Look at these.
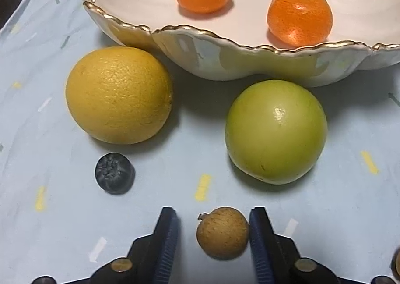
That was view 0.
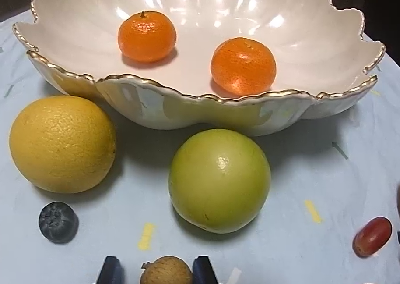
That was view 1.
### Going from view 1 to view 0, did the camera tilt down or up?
Down

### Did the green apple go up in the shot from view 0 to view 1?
No

